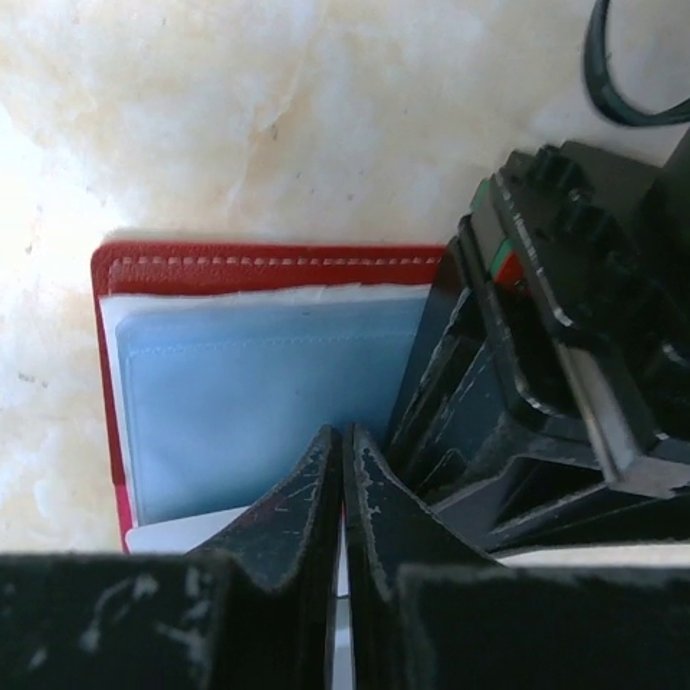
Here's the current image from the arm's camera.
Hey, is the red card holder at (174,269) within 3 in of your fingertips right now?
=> Yes
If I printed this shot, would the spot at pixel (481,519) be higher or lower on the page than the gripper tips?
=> Lower
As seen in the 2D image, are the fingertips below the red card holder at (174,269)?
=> Yes
